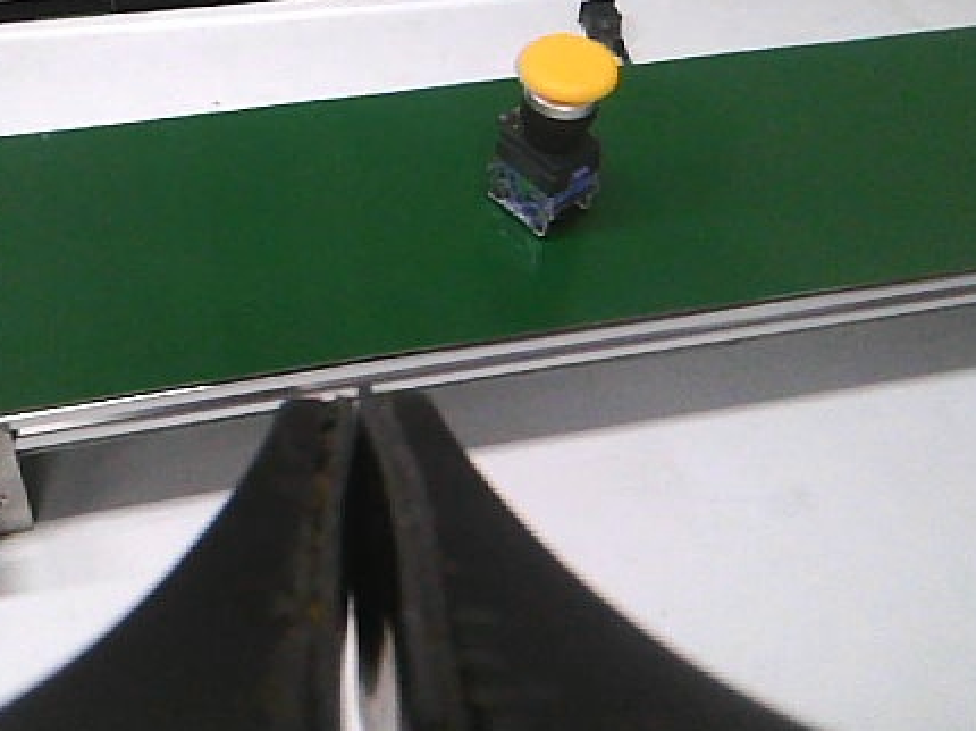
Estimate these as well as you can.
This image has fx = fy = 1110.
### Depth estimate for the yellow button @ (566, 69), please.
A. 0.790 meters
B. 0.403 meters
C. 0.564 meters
B. 0.403 meters

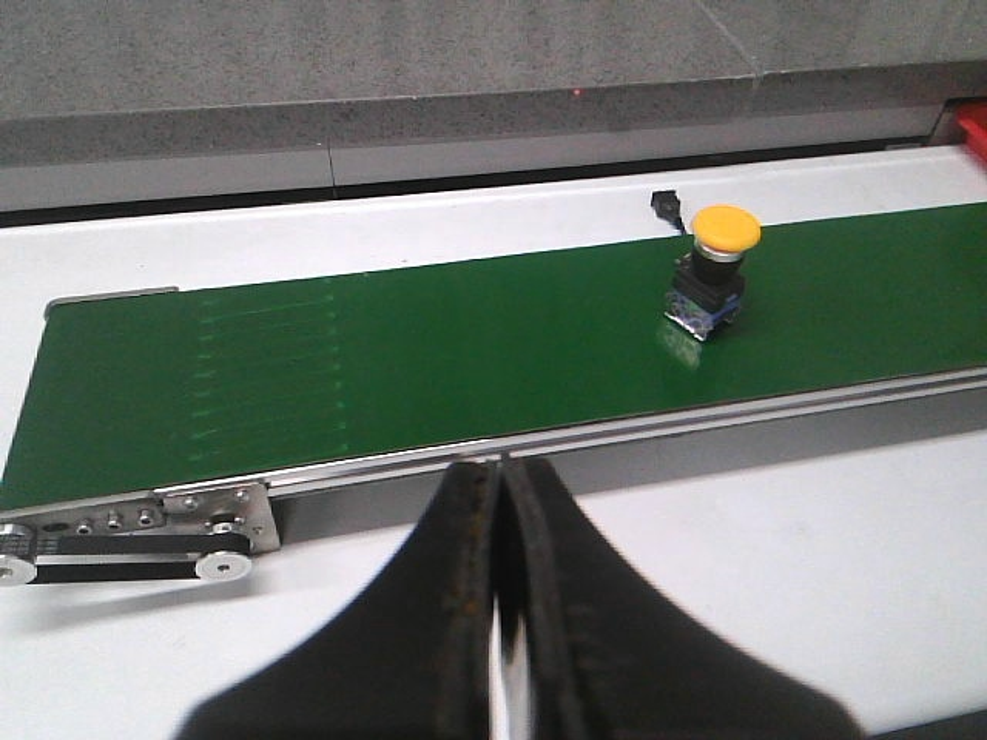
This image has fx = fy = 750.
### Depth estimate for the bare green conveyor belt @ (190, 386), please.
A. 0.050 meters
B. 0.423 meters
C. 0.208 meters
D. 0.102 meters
B. 0.423 meters

